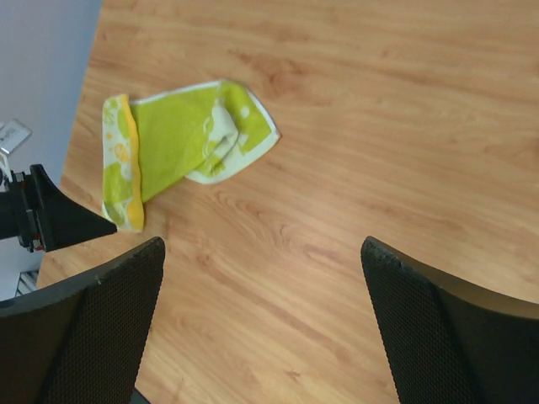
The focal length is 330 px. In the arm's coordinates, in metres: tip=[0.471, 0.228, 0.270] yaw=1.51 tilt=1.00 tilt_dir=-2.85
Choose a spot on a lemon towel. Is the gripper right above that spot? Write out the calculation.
Lemon towel: at (200, 132)
Where the gripper would land: (372, 227)
Error right in the image ≈ -0.235 m
Error up in the image ≈ 0.135 m
Image right, in the arm's axes = (cos(yaw), sin(yaw)) = (cos(1.51), sin(1.51)) = (0.061, 0.998)
Image up, in the arm's axes = (-sin(yaw), cos(yaw)) = (-0.998, 0.061)
Move = error right × image right + error up × image up = -0.235 × (0.061, 0.998) + 0.135 × (-0.998, 0.061) = (-0.149, -0.226) m
Target = tip + move = (0.471, 0.228) + (-0.149, -0.226) = (0.322, 0.002) m
Length of the move = √((-0.149)² + (-0.226)²) = 0.271 m
Lined up (within 0.02 m)? 0.271 ≥ 0.02, so no
